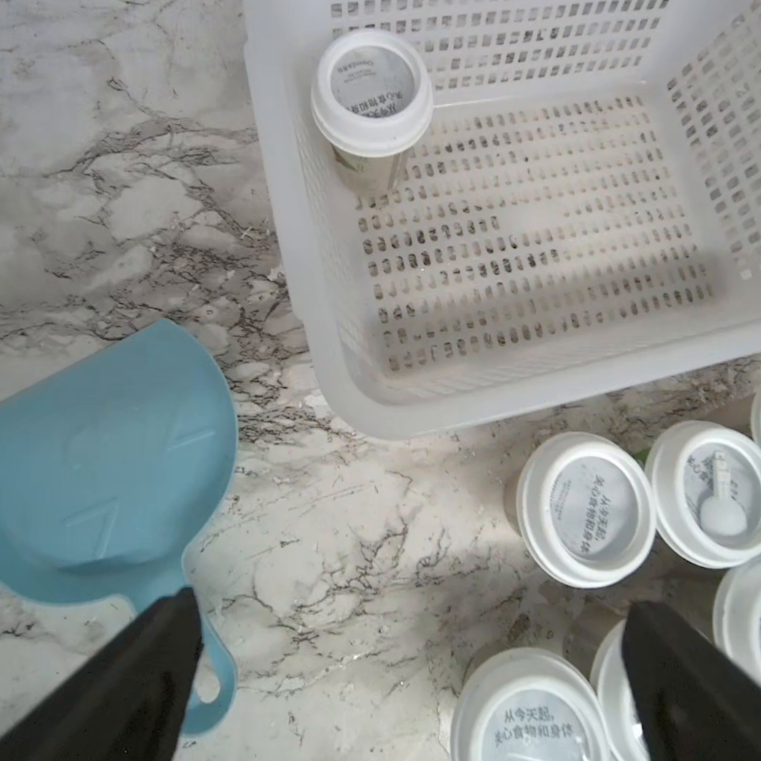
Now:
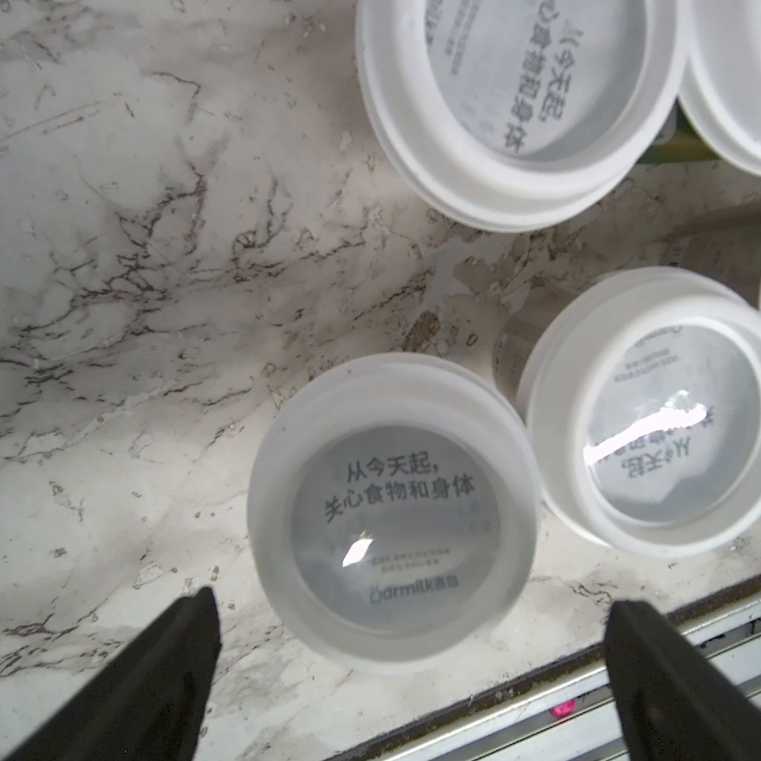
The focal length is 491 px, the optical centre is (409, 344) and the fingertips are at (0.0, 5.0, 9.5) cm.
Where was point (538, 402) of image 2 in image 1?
[603, 682]
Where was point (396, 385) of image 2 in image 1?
[534, 667]
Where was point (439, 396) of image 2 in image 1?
[555, 675]
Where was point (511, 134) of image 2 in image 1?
[583, 546]
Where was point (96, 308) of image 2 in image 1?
[339, 597]
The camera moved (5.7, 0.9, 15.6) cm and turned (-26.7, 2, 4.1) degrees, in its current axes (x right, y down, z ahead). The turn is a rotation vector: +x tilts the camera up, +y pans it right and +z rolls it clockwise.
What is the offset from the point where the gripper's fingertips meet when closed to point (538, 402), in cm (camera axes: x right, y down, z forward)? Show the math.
Match in image 1: (603, 682)
Lens distortion: small, but non-square pixels can throw off triangulation
Depth ≈ 10.8 cm
Right of the camera = (x - centre x) × depth / focal length = (538 - 409) × 10.8 / 491 = 2.8 cm
Down from the camera = (y - centre y) × depth / focal length = (402 - 344) × 10.8 / 491 = 1.3 cm
From the fingertips = (right, down, depth) - fingertips = (2.8, 1.3, 10.8) - (0.0, 5.0, 9.5) = (2.8, -3.7, 1.3) cm
If I closed now, would that point be between the fingertips? no
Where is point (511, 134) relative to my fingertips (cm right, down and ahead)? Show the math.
Match in image 1: (583, 546)
Lens distortion: small, but non-square pixels can throw off triangulation
Depth ≈ 10.0 cm
Right of the camera ≈ 2.1 cm
Down from the camera ≈ -4.0 cm
From the fingertips = (right, down, depth) - fingertips = (2.1, -4.0, 10.0) - (0.0, 5.0, 9.5) = (2.1, -9.0, 0.5) cm
If I closed now, would that point be between the fingertips? no
